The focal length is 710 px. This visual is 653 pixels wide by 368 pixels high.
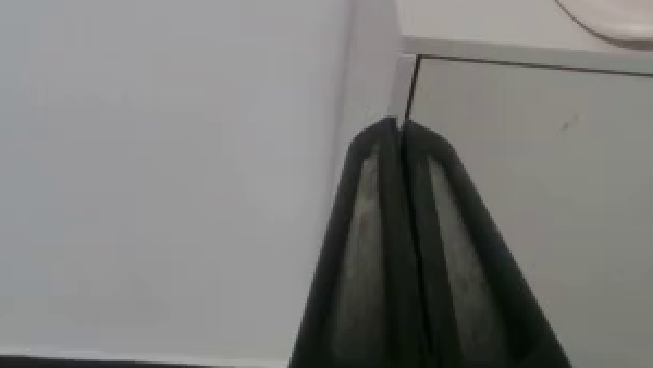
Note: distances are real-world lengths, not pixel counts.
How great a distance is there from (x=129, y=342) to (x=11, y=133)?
27.9 centimetres

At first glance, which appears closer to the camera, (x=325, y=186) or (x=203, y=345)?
(x=325, y=186)

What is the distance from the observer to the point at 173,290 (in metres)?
0.714

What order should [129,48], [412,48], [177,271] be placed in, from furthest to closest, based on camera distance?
[177,271], [129,48], [412,48]

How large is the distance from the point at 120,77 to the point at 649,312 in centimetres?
40.9

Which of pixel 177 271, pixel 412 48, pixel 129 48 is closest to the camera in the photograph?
pixel 412 48

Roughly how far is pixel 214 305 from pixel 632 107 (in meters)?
0.517

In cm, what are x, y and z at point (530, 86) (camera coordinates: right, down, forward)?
(8.4, -4.1, 29.1)

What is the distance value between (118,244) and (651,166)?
19.45 inches

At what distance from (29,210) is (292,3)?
1.031 feet

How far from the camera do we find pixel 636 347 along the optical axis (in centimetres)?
41.7

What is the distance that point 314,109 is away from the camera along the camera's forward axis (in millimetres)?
579

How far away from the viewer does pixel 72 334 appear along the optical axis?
75.7cm

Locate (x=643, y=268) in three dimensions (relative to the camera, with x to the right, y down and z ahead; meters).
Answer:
(0.167, 0.044, 0.371)

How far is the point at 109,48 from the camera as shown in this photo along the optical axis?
542mm

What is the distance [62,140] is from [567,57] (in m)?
0.445

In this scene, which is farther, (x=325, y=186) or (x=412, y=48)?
(x=325, y=186)

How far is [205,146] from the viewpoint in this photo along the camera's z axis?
1.969 ft

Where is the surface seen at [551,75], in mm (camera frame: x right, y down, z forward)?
(92, -45, 288)

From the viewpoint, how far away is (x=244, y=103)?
573 millimetres

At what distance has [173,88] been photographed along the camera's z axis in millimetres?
564

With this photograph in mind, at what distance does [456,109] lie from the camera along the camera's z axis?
0.972 feet
